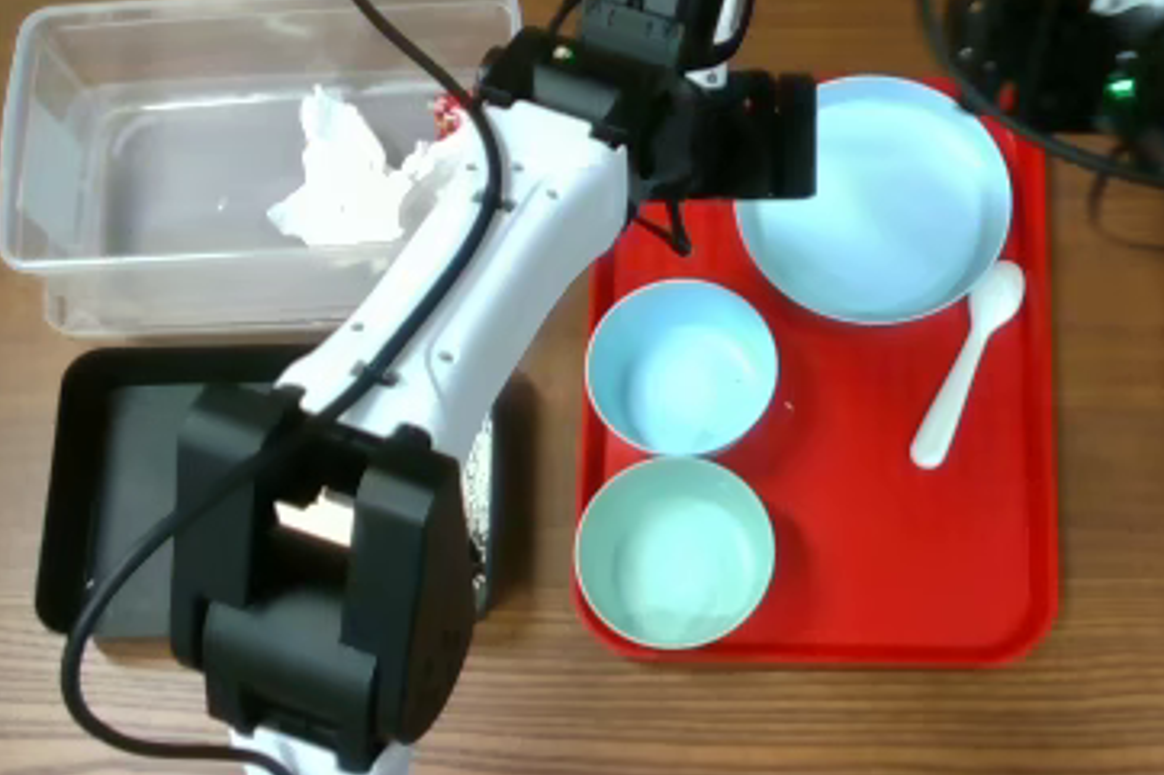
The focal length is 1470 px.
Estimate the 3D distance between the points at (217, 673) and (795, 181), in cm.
41.7
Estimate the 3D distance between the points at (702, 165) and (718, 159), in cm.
2.0
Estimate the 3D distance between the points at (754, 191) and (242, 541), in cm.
37.9
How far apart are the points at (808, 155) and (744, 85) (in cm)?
5.1
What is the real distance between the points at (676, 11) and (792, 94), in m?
0.151
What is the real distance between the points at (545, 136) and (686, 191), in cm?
21.2
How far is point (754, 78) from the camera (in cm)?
77.7
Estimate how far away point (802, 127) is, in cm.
79.5
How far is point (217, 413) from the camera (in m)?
0.488
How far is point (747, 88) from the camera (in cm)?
77.9
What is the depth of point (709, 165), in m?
0.765
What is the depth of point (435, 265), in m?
0.541
